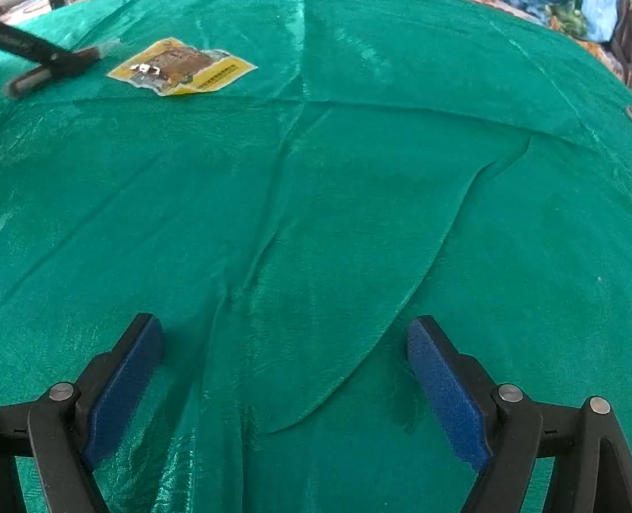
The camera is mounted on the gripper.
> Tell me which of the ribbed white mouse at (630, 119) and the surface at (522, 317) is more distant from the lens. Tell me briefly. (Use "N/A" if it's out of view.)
N/A
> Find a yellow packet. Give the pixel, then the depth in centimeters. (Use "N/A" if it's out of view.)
(183, 68), 20.9 cm
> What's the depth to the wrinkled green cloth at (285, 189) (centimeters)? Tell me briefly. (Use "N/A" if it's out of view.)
The depth is 15.5 cm.
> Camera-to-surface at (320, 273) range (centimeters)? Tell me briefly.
The surface at (320, 273) sits about 13.4 cm away.
